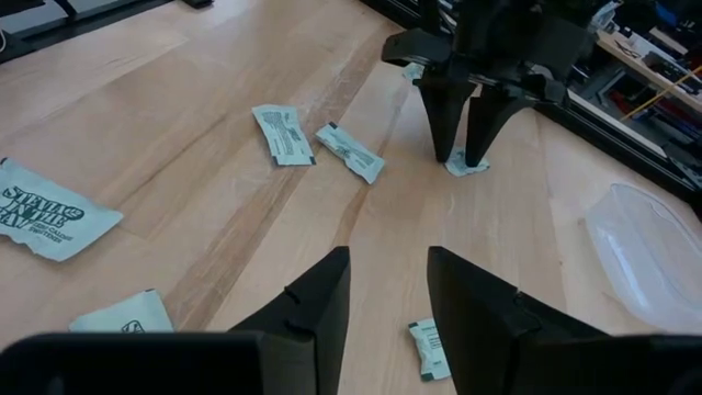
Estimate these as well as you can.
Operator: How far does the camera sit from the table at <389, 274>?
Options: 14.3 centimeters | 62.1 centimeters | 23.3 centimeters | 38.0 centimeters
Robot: 23.3 centimeters
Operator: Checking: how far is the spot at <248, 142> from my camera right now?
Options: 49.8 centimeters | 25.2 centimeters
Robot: 25.2 centimeters
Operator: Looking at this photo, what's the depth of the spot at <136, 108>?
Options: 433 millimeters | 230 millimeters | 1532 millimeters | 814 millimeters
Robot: 230 millimeters
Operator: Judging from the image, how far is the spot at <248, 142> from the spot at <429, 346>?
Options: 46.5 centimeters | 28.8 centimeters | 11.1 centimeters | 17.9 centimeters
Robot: 17.9 centimeters
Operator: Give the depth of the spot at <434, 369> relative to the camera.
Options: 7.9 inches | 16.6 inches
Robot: 7.9 inches
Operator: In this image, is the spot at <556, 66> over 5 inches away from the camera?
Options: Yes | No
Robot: Yes
